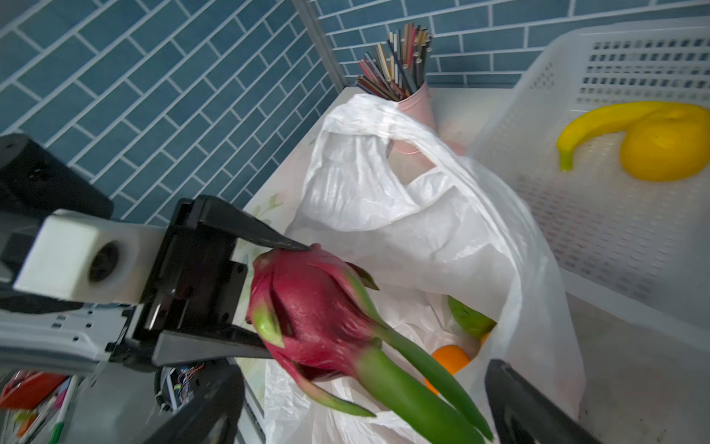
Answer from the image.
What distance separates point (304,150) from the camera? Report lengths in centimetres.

I'd say 72.5 cm.

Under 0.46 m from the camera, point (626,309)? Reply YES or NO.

YES

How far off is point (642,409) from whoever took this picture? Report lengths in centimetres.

Somewhere near 23.1 cm.

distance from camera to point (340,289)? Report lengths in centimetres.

About 14.2 cm.

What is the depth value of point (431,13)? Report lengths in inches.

That's 20.6 in.

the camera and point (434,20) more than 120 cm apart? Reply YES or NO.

NO

